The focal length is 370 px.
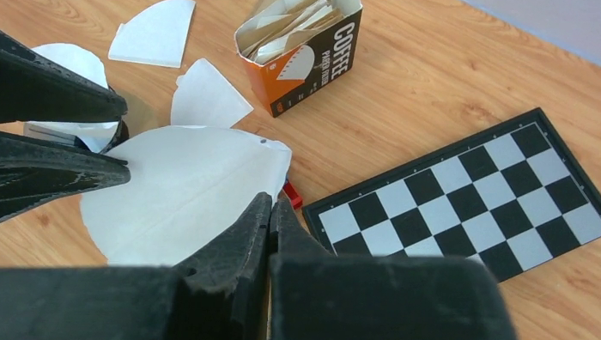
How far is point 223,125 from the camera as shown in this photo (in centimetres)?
49.6

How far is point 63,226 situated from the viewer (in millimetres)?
468

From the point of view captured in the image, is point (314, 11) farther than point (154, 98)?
No

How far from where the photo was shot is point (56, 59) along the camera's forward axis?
1.058 feet

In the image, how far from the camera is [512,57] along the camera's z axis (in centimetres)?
51.5

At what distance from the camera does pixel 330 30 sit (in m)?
0.391

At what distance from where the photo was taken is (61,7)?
0.559 m

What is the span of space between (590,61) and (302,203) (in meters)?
0.442

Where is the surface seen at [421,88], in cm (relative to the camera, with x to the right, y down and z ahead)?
(16.5, -11.3, 50.6)

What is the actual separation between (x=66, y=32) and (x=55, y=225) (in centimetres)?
29.9

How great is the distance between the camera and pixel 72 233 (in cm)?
46.5

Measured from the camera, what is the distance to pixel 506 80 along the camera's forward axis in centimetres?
50.7

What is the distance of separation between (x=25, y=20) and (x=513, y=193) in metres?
0.740

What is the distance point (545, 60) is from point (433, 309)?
23.78 inches

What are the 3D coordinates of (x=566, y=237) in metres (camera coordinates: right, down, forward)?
(0.292, 0.074, 0.415)

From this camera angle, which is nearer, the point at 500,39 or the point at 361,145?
the point at 361,145

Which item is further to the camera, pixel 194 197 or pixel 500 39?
pixel 500 39

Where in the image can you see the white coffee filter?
(185, 183)
